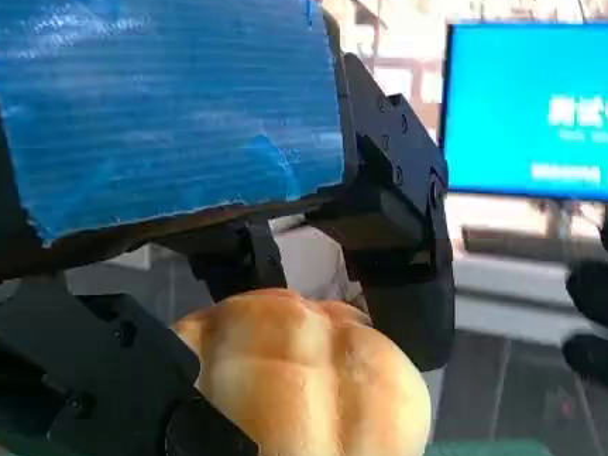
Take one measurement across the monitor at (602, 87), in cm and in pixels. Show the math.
Actual size: about 36.4 cm
Opposite edges: (600, 199), (604, 23)
Size in pixels = sqrt((604 - 600)^2 + (199 - 23)^2) = 176 px
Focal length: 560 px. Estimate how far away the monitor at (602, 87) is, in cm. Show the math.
Depth = focal length * actual size / size in pixels = 560 * 36.4 / 176 = 115.8 cm
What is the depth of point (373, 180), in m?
0.123
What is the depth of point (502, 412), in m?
1.326
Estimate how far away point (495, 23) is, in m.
1.185
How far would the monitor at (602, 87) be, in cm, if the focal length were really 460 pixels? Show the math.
Depth = focal length * actual size / size in pixels = 460 * 36.4 / 176 = 95.1 cm
